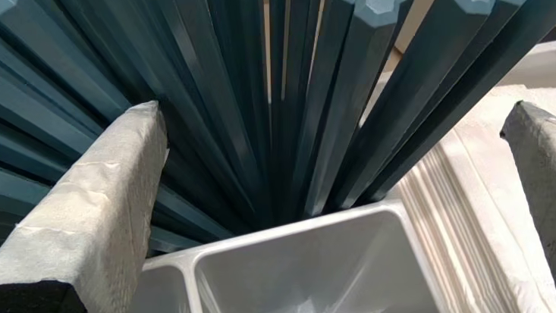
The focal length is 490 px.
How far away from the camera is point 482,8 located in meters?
0.077

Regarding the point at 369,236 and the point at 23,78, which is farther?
the point at 369,236

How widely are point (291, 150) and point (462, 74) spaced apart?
4.8 centimetres

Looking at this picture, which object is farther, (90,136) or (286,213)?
(286,213)

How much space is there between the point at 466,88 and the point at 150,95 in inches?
2.67

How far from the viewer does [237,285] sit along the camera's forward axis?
179mm

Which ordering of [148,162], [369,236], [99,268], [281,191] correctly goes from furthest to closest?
[369,236]
[281,191]
[148,162]
[99,268]

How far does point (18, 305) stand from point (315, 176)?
7.9cm

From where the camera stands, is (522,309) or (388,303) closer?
(522,309)

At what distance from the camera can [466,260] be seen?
0.173 meters

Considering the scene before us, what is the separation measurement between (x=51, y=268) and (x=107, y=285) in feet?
0.040

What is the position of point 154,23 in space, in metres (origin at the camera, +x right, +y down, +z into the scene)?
(-0.024, -0.026, 0.096)

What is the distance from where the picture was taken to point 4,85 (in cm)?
8.6

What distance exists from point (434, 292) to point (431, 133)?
60 millimetres

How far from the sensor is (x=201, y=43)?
0.090m

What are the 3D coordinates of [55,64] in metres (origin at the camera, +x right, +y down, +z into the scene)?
(-0.040, -0.017, 0.091)

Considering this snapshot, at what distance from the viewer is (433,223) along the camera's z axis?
0.184m

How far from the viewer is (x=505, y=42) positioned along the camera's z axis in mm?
90

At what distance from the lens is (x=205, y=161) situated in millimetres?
130

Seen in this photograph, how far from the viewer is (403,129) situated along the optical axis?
112 mm

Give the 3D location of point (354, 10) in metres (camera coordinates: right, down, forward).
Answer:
(0.013, -0.024, 0.081)

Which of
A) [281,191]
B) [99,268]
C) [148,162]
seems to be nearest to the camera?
[99,268]

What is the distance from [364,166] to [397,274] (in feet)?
0.195
